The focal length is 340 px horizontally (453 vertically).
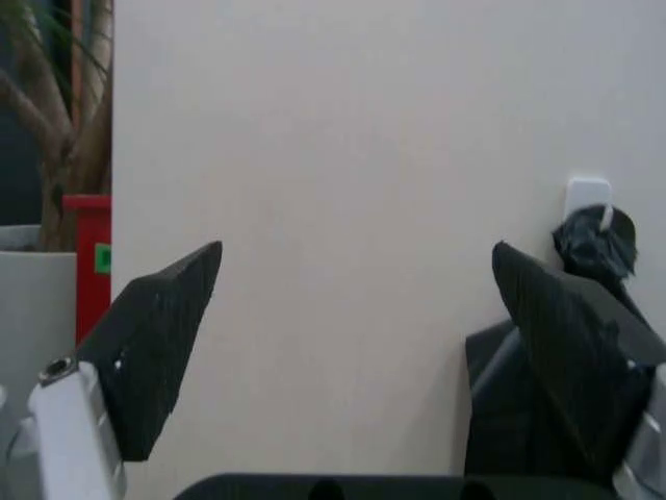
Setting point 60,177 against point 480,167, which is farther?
point 60,177

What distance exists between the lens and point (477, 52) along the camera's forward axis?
0.404 meters

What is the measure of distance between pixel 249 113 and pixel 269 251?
13.4cm

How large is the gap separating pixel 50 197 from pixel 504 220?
92.4cm

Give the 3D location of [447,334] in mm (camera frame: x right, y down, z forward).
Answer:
(147, 77, 425)

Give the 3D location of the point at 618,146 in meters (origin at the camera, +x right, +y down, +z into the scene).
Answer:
(0.341, -0.095, 0.398)

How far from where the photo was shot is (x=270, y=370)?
0.444 m

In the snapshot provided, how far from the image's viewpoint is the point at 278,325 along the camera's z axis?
0.440 meters

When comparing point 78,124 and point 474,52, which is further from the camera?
point 78,124

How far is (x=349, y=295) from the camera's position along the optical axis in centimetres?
43.2

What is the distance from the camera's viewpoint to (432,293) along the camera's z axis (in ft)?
1.391

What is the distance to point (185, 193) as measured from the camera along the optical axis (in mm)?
439

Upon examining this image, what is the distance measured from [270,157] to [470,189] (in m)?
0.251

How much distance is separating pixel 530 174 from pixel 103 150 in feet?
2.757

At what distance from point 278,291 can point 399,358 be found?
168 millimetres

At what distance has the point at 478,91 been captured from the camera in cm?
40.7

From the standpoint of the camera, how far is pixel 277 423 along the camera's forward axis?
1.467ft

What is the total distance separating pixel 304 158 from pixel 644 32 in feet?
1.343

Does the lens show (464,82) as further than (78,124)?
No

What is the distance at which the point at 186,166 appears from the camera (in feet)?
1.432

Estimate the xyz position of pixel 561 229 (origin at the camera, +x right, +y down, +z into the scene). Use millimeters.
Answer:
(272, -21, 397)
